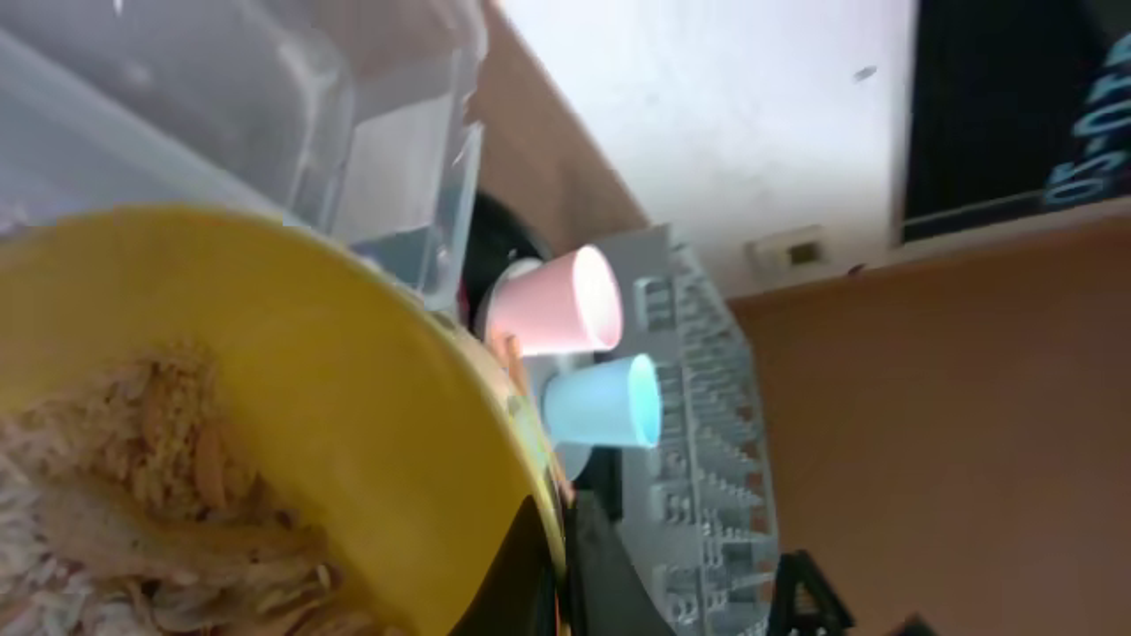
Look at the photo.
xyz of the pink cup relative to the camera, in mm, axes x right, y down, z forward.
=> (-8, -9, 400)
